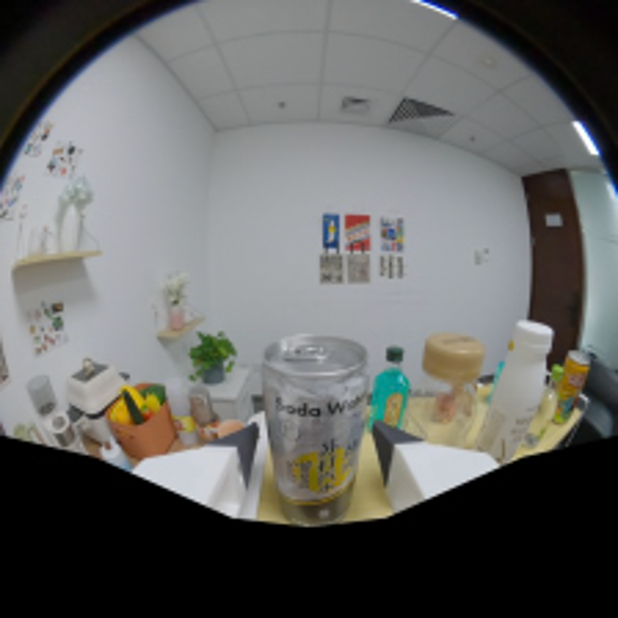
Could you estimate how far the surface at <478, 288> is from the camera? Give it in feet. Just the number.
6
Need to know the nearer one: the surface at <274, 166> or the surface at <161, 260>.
surface at <161, 260>
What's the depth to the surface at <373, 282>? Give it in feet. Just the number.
6
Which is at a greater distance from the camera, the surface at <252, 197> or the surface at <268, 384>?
surface at <252, 197>
